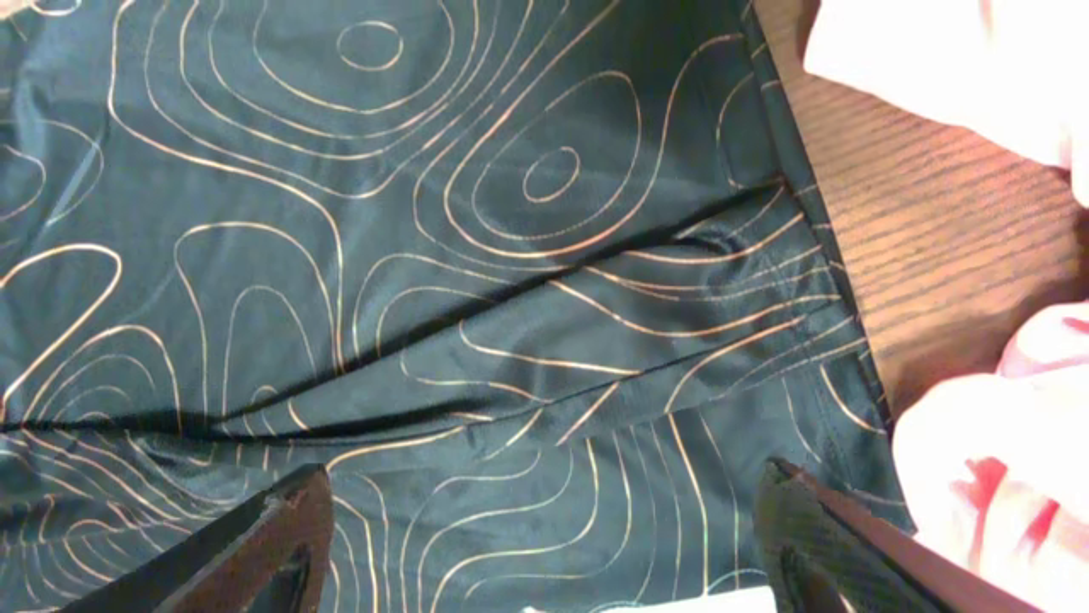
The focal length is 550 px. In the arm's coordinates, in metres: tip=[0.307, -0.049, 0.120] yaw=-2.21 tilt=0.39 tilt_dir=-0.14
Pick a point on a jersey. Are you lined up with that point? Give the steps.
Jersey: at (426, 256)
Going straight down, the gripper lands at: (604, 363)
Gap right in the picture ≈ -0.076 m
Gap up in the picture ≈ 0.043 m
Picture right, in the arm's axes = (cos(yaw), sin(yaw)) = (cos(-2.21), sin(-2.21)) = (-0.597, -0.803)
Picture up, in the arm's axes = (-sin(yaw), cos(yaw)) = (0.803, -0.597)
Move = gap right × picture right + gap up × picture up = -0.076 × (-0.597, -0.803) + 0.043 × (0.803, -0.597) = (0.080, 0.035) m
Target = tip + move = (0.307, -0.049) + (0.080, 0.035) = (0.387, -0.014) m
Length of the move = √(0.080² + 0.035²) = 0.087 m
Lined up (within 0.02 m)? 0.087 ≥ 0.02, so no
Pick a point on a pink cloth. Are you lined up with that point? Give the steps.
Pink cloth: at (1006, 445)
Going straight down, the gripper lands at: (604, 363)
Gap right in the picture ≈ 0.127 m
Gap up in the picture ≈ -0.014 m
Picture right, in the arm's axes = (cos(yaw), sin(yaw)) = (cos(-2.21), sin(-2.21)) = (-0.597, -0.803)
Picture up, in the arm's axes = (-sin(yaw), cos(yaw)) = (0.803, -0.597)
Move = gap right × picture right + gap up × picture up = 0.127 × (-0.597, -0.803) + (-0.014) × (0.803, -0.597) = (-0.087, -0.094) m
Target = tip + move = (0.307, -0.049) + (-0.087, -0.094) = (0.220, -0.143) m
Length of the move = √((-0.087)² + (-0.094)²) = 0.128 m
Lined up (within 0.02 m)? 0.128 ≥ 0.02, so no
